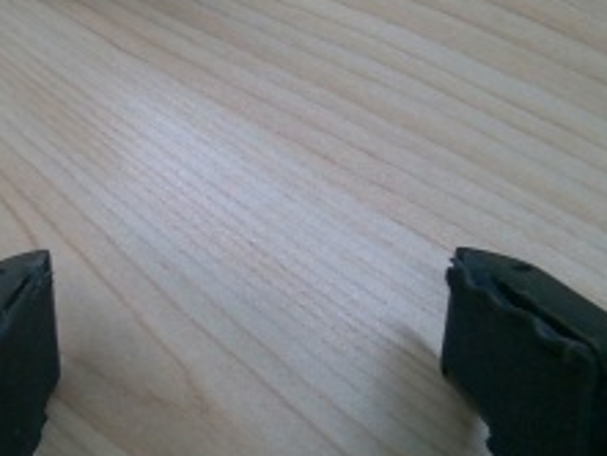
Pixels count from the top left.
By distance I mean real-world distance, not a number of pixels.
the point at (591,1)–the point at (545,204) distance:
73 millimeters
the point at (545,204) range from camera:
134 millimeters
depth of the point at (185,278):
112 millimeters
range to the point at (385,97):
145 millimeters
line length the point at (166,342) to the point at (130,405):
13 millimeters
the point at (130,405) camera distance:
98 millimeters
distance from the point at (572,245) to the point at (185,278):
78 millimeters
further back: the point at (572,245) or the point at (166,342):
the point at (572,245)
